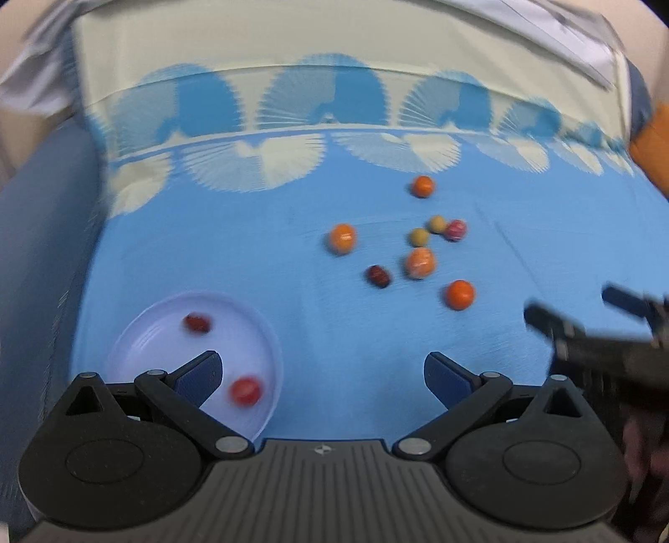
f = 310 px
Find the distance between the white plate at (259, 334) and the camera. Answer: Depth: 32.3 centimeters.
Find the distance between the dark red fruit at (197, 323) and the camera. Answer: Depth: 32.9 centimeters.
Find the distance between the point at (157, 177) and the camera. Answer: Depth: 52.3 centimeters.
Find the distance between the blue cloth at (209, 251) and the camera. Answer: Depth: 42.2 centimeters.
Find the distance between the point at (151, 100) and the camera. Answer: Depth: 44.8 centimeters.
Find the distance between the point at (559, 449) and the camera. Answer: Depth: 4.7 centimeters.
